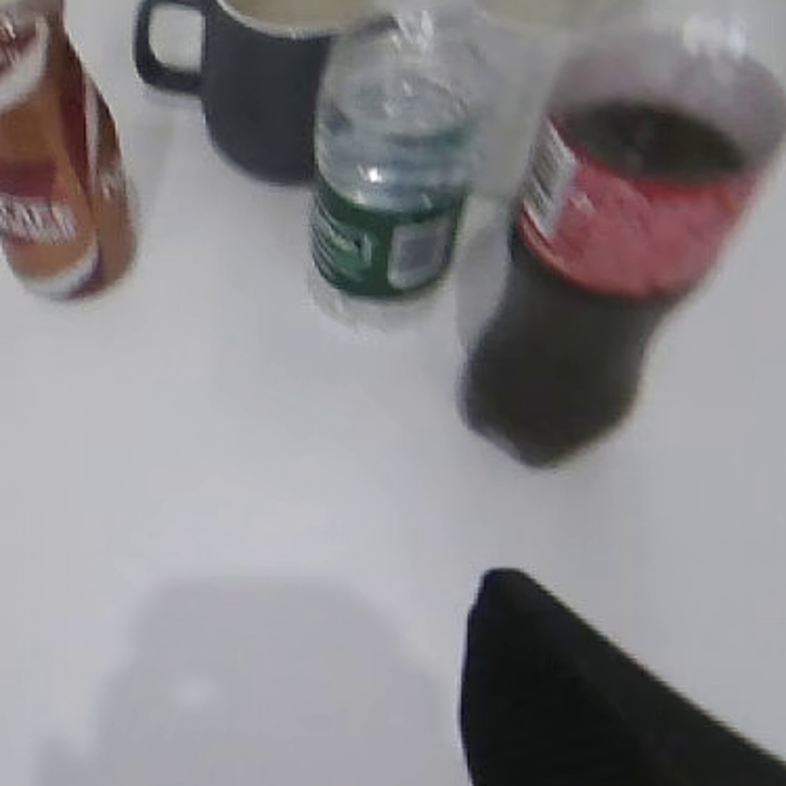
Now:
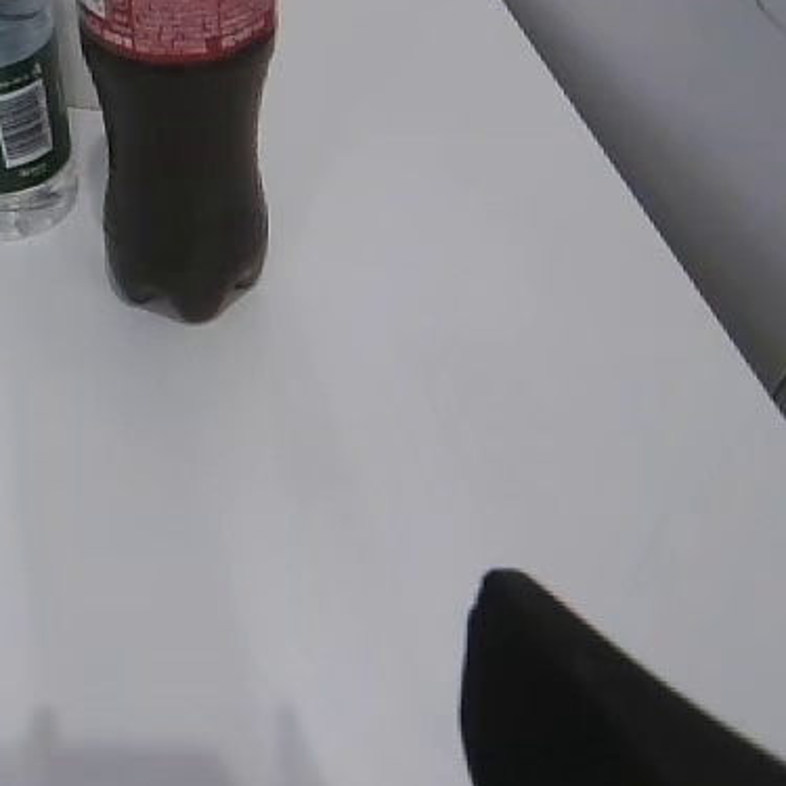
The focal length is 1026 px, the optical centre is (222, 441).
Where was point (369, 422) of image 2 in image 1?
out of view
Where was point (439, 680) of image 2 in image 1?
out of view
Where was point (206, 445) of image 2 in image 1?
out of view
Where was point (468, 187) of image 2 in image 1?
out of view
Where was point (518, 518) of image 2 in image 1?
out of view
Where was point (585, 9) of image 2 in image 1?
out of view
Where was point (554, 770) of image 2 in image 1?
on the gripper
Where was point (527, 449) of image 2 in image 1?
out of view
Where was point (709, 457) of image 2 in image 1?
out of view
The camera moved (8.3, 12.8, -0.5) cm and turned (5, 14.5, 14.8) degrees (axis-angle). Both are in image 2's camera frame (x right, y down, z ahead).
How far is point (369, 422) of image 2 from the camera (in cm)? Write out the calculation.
In image 1: out of view, so can't triangulate
Estimated depth ≈ 37.6 cm
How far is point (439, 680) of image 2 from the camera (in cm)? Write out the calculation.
In image 1: out of view, so can't triangulate
Estimated depth ≈ 31.9 cm
